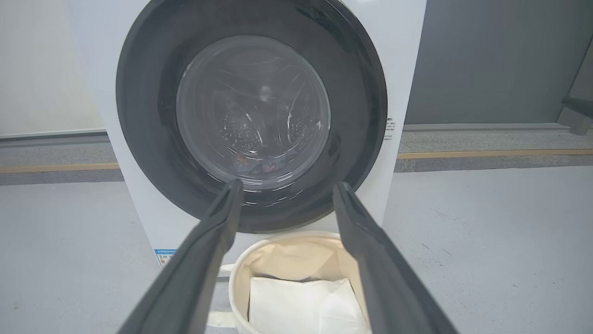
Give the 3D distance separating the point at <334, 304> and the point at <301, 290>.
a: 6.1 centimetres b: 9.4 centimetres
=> b
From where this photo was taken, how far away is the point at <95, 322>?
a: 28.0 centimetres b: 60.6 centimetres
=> b
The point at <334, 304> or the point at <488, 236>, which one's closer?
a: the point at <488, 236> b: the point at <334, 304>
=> b
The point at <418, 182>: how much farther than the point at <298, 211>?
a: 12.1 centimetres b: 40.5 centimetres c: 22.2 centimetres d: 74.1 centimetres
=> d
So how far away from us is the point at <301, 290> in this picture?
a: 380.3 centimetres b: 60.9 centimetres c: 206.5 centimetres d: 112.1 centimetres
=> b
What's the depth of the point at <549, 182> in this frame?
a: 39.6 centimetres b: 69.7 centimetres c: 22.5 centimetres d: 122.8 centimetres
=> d
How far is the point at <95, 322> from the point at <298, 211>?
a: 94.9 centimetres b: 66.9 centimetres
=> b
